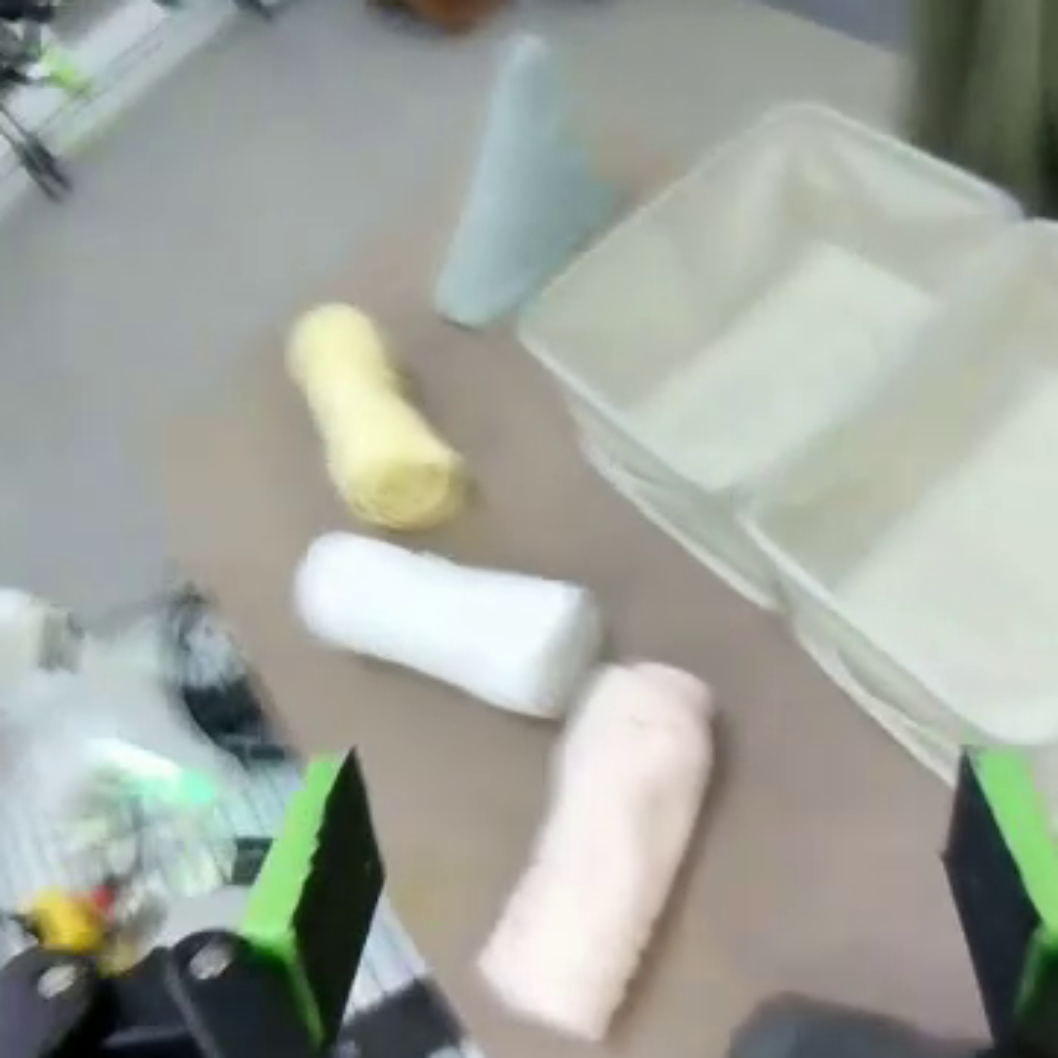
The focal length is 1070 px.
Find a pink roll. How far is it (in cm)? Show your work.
Pixel: (631, 757)
Opposite edges: (544, 823), (676, 872)
Size in the image = √((676 − 544)² + (872 − 823)²) = 141 px
True size ≈ 8.1 cm
Distance = focal length × true size / size in the image = 1070 × 8.1 / 141 = 61.5 cm
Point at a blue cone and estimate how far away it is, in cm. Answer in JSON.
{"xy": [540, 200], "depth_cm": 87.8}
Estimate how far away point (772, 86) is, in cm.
241.9
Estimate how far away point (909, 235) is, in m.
0.748
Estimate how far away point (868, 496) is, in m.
0.651
